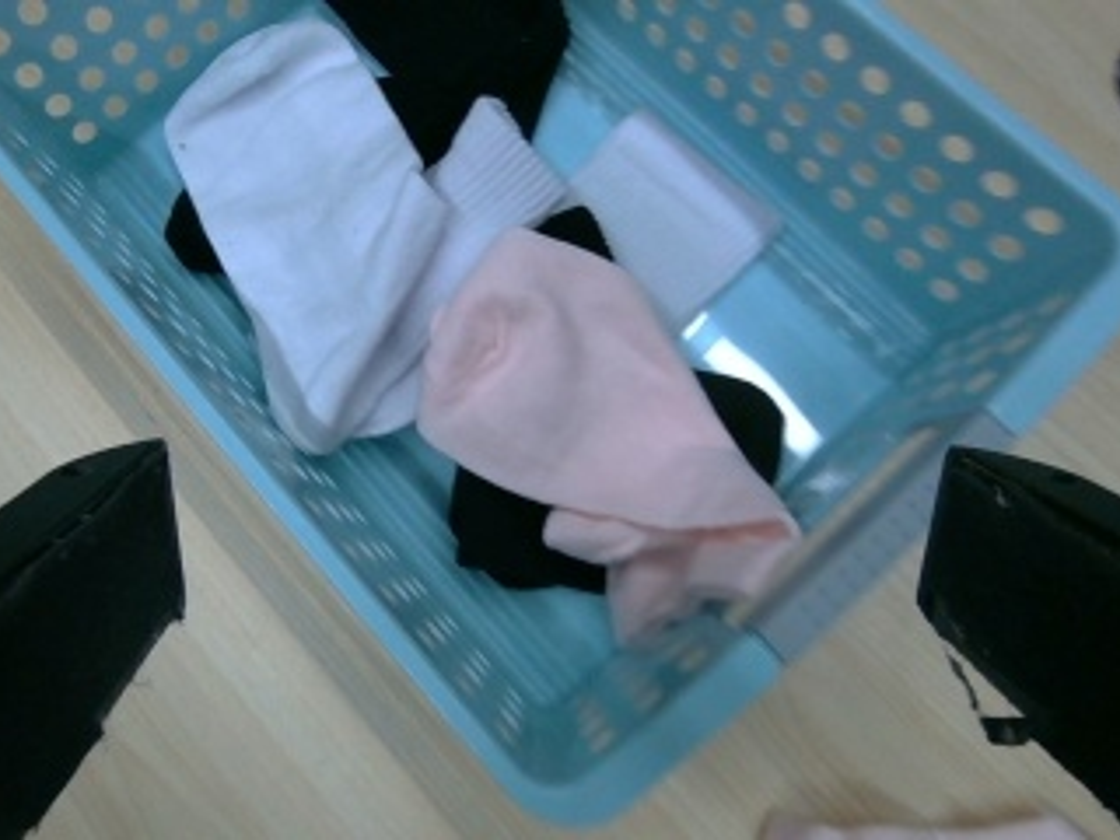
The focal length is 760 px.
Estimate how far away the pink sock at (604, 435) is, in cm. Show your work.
Real size ≈ 12.0 cm
Opposite edges: (462, 288), (756, 593)
Apparent size = √((756 - 462)² + (593 - 288)²) = 424 px
Depth = focal length · real size / apparent size = 760 · 12.0 / 424 = 21.5 cm
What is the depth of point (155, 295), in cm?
23.8
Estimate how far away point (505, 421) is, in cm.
23.4
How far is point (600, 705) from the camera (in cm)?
21.3
